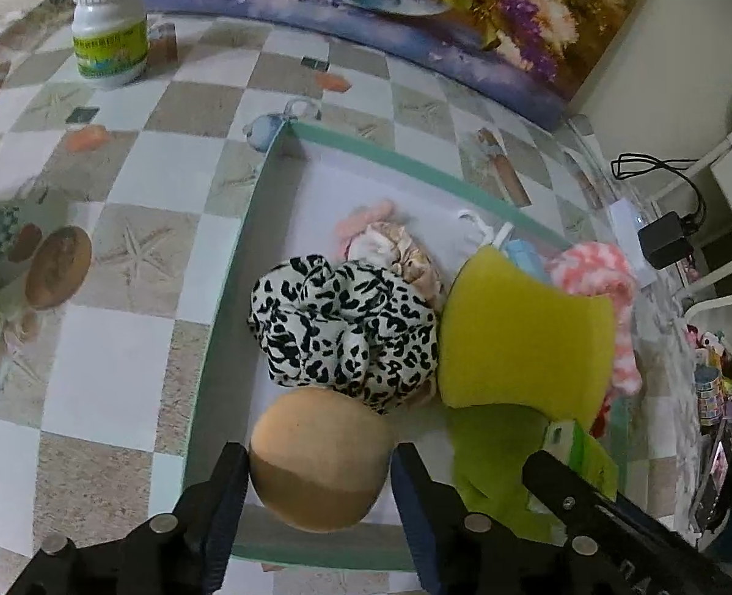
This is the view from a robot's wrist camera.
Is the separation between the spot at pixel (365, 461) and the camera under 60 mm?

nope

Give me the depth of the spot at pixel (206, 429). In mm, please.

Around 149 mm.

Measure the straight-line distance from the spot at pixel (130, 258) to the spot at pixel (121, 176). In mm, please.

About 63 mm, straight-line.

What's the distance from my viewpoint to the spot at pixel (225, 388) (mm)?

Somewhere near 162 mm.

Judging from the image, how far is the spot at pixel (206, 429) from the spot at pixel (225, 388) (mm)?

Looks like 22 mm.

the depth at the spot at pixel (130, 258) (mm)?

It's 172 mm away.

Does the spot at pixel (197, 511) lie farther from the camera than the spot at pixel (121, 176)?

nope

